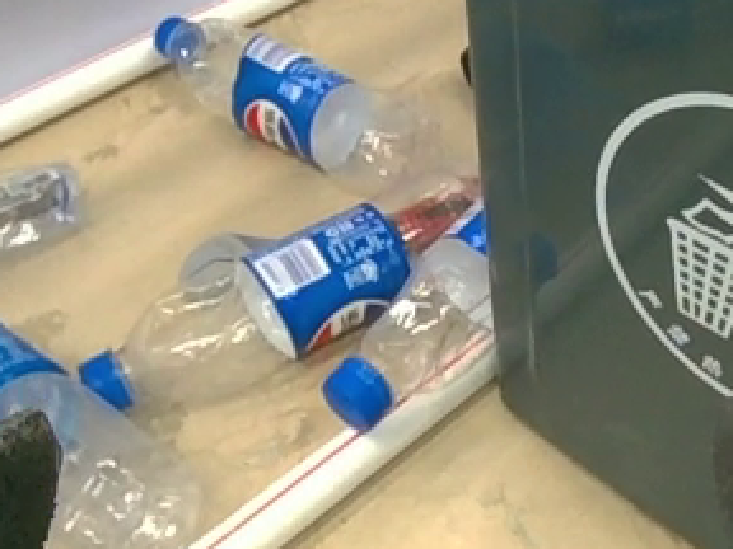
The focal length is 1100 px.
Question: If I'm looking through this camera, how far away is the spot at (339,171)?
1: 70 cm
2: 133 cm
3: 477 cm
4: 252 cm
Answer: 1: 70 cm

Question: Need the closer of the spot at (380,451) and the spot at (647,240) to the camera.
1: the spot at (380,451)
2: the spot at (647,240)
Answer: 2: the spot at (647,240)

Question: Give me the range from the camera to the spot at (171,494).
1: 48 cm
2: 92 cm
Answer: 1: 48 cm

Question: distance from camera to the spot at (260,428)?
1: 24 cm
2: 56 cm
3: 36 cm
4: 15 cm
Answer: 2: 56 cm

Question: does the camera sit more than 48 cm from the spot at (110,245)
1: Yes
2: No
Answer: 1: Yes

